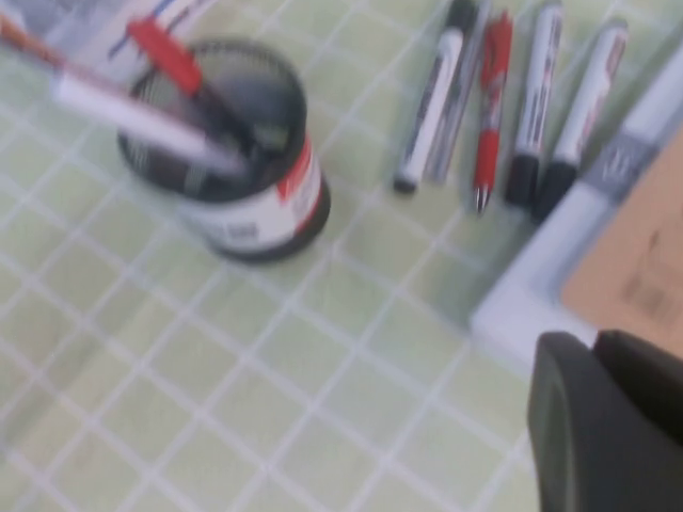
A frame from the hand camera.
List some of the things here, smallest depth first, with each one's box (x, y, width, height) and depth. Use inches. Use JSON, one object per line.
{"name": "white marker", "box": [52, 70, 196, 108], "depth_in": 11.0}
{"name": "brown cardboard piece", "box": [561, 130, 122, 228], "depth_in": 12.2}
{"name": "white marker", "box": [505, 1, 58, 206], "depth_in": 14.4}
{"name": "white marker", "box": [394, 0, 83, 194], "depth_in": 15.1}
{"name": "white marker", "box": [531, 19, 98, 203], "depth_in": 15.1}
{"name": "gray pen", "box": [426, 0, 66, 185], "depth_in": 15.2}
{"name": "red pen", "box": [474, 12, 39, 201], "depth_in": 16.1}

